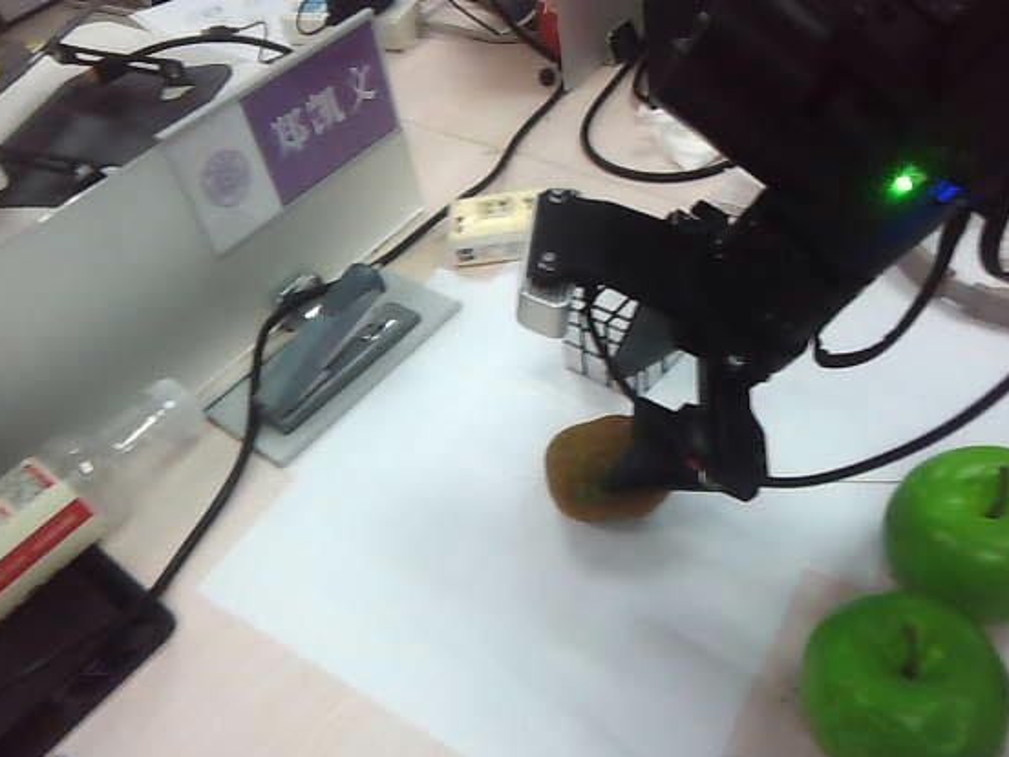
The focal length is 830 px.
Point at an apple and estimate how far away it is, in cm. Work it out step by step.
Pixel: (907, 695)
Endpoints: (815, 738), (993, 649)
Size in the image = sqrt((993 - 815)^2 + (738 - 649)^2) = 199 px
Real size: about 7.8 cm
Distance from the camera = focal length * real size / size in the image = 830 * 7.8 / 199 = 32.5 cm
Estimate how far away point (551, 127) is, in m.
0.759
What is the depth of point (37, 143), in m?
0.738
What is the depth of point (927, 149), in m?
0.264
